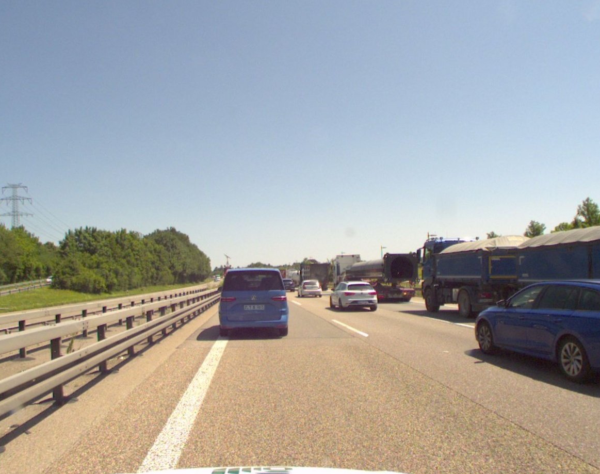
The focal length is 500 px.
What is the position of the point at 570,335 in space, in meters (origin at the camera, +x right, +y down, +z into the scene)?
(3.86, 1.44, 7.64)

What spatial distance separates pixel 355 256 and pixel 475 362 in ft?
136

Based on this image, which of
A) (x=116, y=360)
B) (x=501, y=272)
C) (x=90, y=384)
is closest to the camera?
(x=90, y=384)

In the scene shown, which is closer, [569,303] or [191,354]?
[569,303]

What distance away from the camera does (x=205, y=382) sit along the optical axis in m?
7.25

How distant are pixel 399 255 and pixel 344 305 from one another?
916 centimetres

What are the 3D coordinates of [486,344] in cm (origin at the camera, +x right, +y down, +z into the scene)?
(358, 210, 1012)

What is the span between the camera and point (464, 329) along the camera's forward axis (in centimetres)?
1491

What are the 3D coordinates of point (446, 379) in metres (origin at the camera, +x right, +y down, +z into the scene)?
(2.11, 2.09, 7.51)

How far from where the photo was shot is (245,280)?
43.8 ft

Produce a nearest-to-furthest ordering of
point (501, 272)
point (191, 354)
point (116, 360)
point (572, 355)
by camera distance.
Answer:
point (572, 355) → point (116, 360) → point (191, 354) → point (501, 272)

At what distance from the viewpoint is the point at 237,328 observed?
12662mm

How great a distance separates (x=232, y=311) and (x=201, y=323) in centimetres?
537

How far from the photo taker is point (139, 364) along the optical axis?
8.82 meters

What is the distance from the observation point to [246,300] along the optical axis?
12790 mm

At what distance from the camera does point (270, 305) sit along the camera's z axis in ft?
42.2

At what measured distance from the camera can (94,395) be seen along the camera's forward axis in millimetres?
6365

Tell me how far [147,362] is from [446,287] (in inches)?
645

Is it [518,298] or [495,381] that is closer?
[495,381]

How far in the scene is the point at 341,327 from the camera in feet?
52.0

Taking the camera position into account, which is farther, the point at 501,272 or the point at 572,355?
the point at 501,272

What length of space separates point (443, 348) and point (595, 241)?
4.74 meters

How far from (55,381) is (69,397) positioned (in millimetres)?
1069
